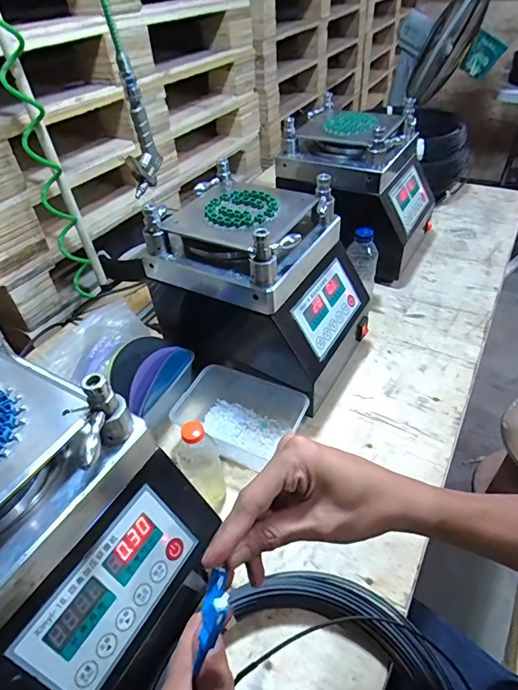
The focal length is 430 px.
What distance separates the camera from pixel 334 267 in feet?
2.150

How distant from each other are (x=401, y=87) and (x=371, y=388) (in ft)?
5.462

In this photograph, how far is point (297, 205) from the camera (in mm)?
614

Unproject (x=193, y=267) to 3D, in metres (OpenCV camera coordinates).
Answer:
(-0.089, -0.106, 0.584)

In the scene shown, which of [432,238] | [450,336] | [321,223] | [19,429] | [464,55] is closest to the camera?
[19,429]

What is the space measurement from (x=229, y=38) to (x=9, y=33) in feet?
2.379

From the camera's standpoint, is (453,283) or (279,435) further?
(453,283)

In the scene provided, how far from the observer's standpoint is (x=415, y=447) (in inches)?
24.61

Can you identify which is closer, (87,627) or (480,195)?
(87,627)

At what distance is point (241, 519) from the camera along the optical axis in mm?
267

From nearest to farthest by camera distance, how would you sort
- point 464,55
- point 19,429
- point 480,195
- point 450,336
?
point 19,429 < point 450,336 < point 480,195 < point 464,55

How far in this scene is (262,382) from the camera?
644 millimetres

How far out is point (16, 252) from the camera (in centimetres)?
86.3

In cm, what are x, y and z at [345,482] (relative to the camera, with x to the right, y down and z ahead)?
(5.7, 9.0, 28.2)

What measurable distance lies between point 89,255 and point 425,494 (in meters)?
0.839

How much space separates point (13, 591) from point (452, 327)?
76.3cm

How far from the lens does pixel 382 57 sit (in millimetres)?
2155

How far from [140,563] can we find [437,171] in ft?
3.583

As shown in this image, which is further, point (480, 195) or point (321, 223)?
point (480, 195)

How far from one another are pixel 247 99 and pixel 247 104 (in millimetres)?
14

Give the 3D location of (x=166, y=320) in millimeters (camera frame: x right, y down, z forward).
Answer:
(-151, -40, 700)

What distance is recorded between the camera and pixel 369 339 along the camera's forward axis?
0.800m

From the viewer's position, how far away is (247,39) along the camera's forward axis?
4.116 ft
